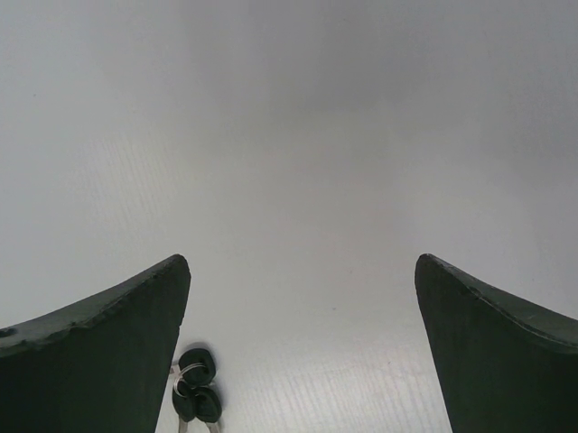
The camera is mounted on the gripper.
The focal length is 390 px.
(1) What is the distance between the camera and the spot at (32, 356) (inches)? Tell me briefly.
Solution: Looks like 2.6 inches.
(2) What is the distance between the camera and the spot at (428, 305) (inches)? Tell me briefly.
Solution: Looks like 5.2 inches.
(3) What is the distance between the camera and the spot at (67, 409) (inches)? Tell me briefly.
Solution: Looks like 3.0 inches.
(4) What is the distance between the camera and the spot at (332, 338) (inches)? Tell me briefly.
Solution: Looks like 8.6 inches.
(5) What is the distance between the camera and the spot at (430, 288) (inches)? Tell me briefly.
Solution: Looks like 5.1 inches.
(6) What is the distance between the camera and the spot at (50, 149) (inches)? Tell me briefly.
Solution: Looks like 10.0 inches.
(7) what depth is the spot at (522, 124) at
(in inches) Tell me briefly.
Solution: 7.0 inches, roughly.
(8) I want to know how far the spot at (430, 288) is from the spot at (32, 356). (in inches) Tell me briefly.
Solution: Looks like 4.4 inches.
